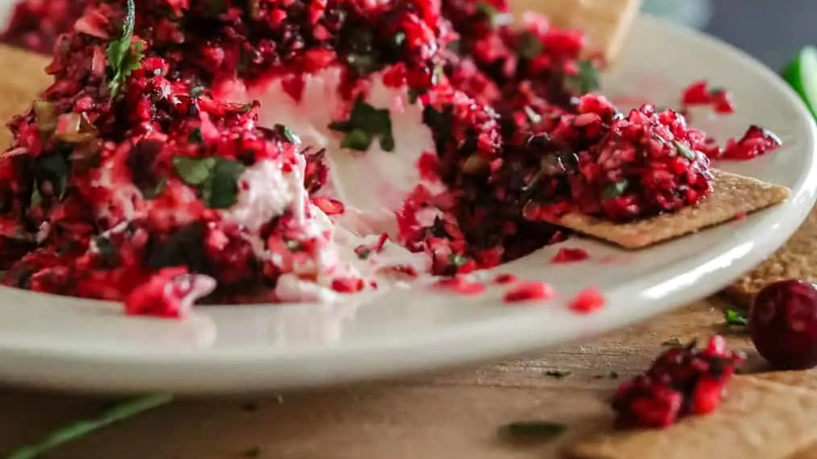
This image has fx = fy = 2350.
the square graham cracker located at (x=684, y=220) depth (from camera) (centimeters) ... 50.7
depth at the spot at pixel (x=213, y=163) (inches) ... 19.6
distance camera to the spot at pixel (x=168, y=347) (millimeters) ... 448
